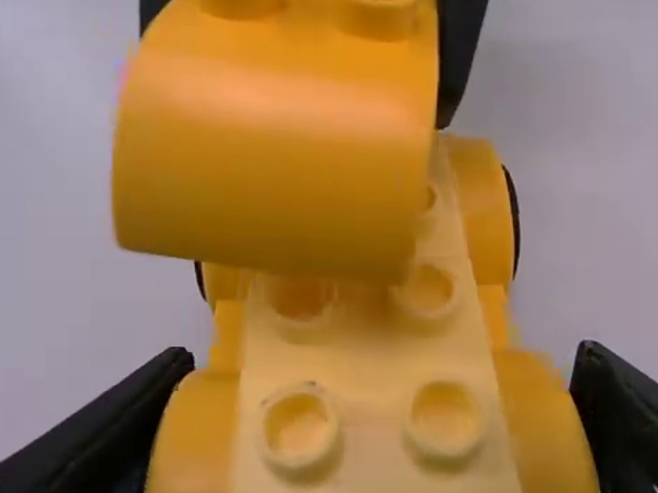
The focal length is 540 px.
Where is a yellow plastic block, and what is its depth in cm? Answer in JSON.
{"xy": [274, 141], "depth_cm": 5.4}
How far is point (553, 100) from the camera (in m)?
0.165
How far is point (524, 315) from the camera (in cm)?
11.7
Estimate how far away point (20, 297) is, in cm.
12.0
